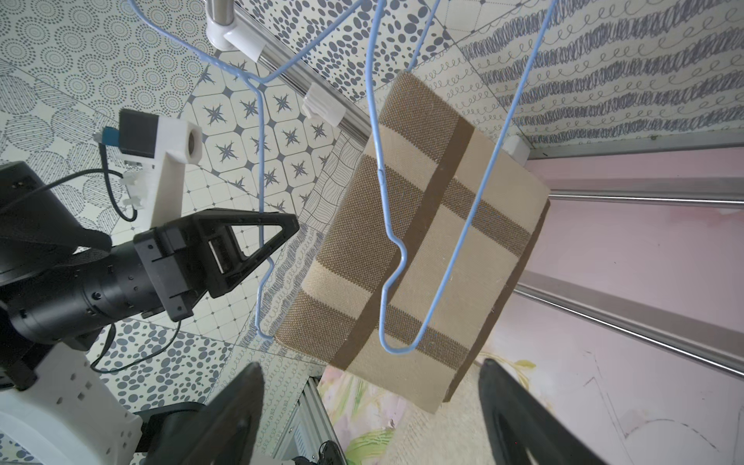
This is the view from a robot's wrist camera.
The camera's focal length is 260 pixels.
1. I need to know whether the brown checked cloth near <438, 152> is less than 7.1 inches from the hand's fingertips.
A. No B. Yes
A. No
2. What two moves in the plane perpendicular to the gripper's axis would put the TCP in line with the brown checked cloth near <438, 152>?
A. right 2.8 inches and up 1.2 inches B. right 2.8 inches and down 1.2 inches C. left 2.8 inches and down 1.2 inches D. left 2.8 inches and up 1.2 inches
A. right 2.8 inches and up 1.2 inches
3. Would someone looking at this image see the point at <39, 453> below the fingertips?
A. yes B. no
A. yes
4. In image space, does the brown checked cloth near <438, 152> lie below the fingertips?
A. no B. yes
A. no
